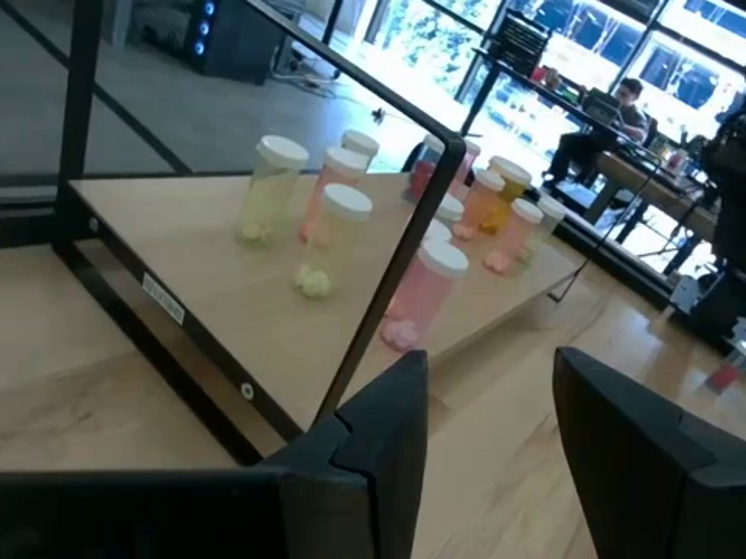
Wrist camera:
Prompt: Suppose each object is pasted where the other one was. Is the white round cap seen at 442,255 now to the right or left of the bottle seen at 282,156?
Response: left

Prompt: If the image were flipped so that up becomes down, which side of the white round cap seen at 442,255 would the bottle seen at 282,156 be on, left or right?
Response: left

